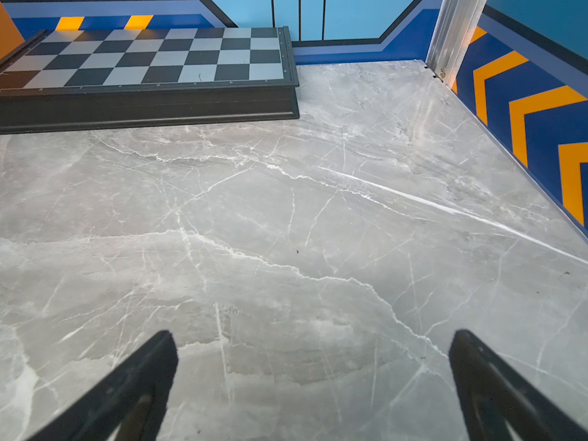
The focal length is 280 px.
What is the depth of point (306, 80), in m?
0.373
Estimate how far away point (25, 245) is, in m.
0.200
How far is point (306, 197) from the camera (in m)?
0.239
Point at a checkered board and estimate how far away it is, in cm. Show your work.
Position in the image: (120, 57)
Edge pixels: (6, 63), (285, 52)
Size in the image = √((285 - 6)² + (63 - 52)²) = 279 px
Real size ≈ 30.0 cm
Depth = focal length × real size / size in the image = 280 × 30.0 / 279 = 30.1 cm
